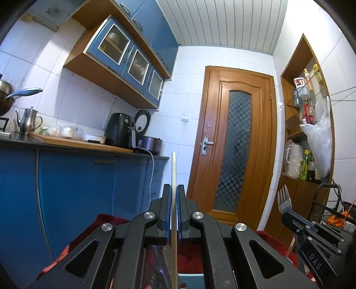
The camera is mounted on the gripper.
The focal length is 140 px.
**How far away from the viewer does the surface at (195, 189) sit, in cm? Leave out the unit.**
134.1

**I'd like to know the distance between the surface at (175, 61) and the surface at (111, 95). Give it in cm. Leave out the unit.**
94.8

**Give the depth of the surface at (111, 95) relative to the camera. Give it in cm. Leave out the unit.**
116.5

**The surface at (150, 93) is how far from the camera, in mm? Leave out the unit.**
1298

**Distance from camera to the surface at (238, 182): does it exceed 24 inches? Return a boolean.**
True

